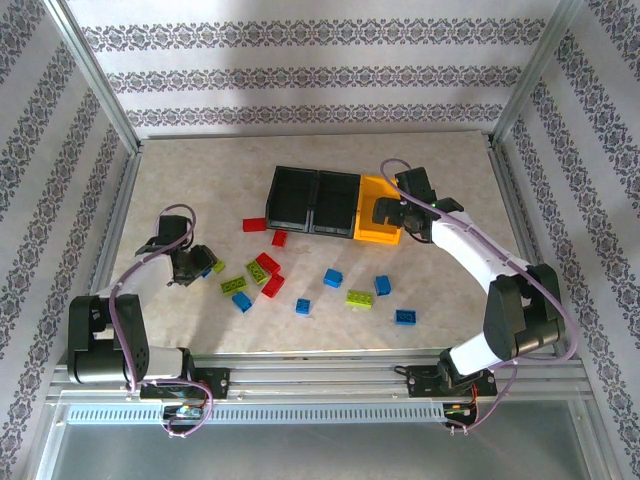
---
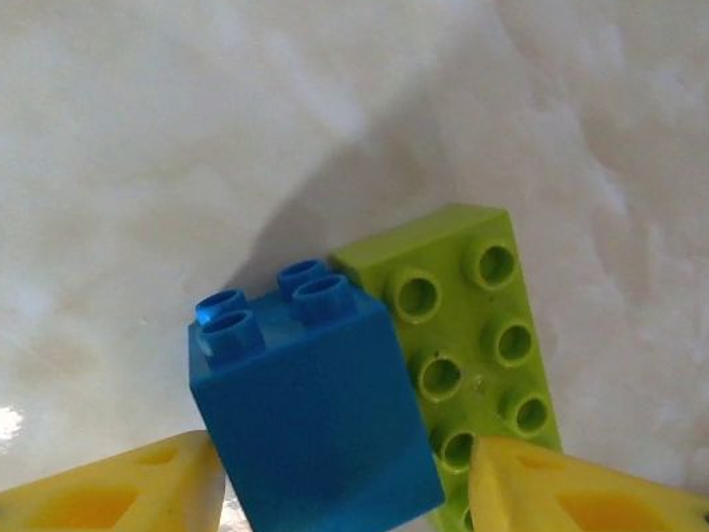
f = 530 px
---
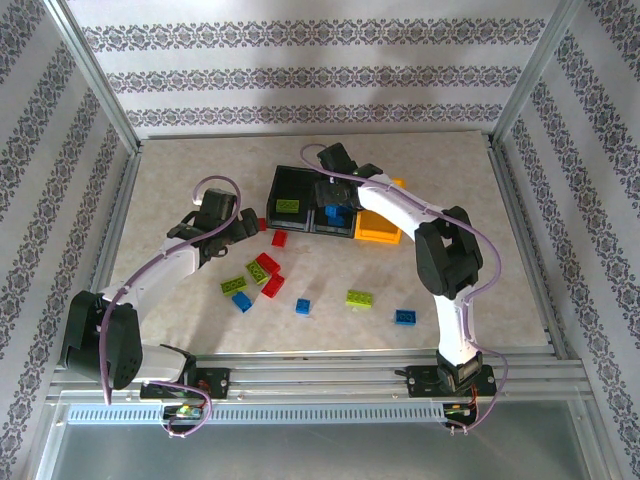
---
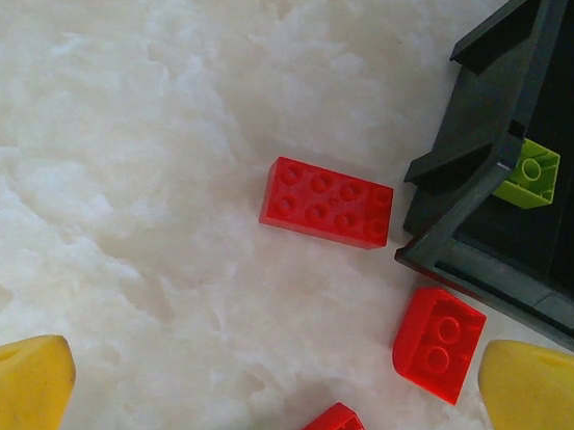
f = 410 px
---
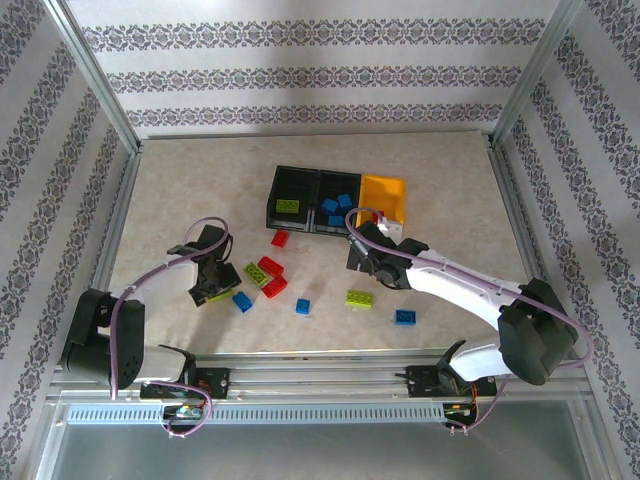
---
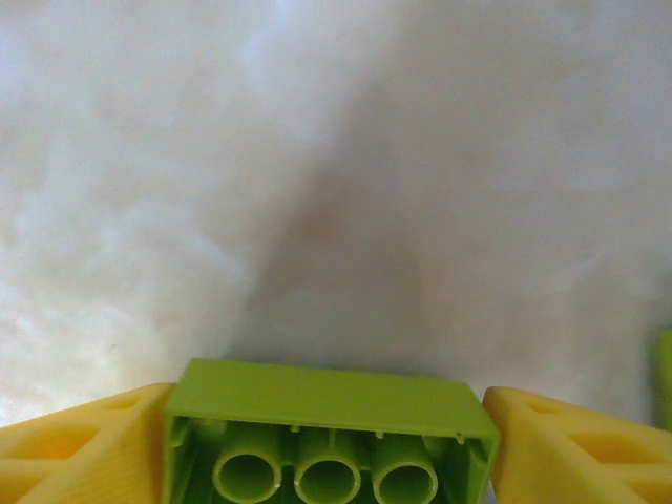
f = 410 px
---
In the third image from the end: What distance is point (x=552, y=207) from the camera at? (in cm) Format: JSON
{"result_cm": 26.1}

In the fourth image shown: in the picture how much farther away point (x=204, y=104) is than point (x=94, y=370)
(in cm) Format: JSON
{"result_cm": 3.6}

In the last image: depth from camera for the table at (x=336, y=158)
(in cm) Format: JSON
{"result_cm": 8.6}

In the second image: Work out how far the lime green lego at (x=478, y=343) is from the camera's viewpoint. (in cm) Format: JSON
{"result_cm": 10.2}

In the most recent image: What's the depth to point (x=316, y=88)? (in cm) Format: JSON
{"result_cm": 8.2}

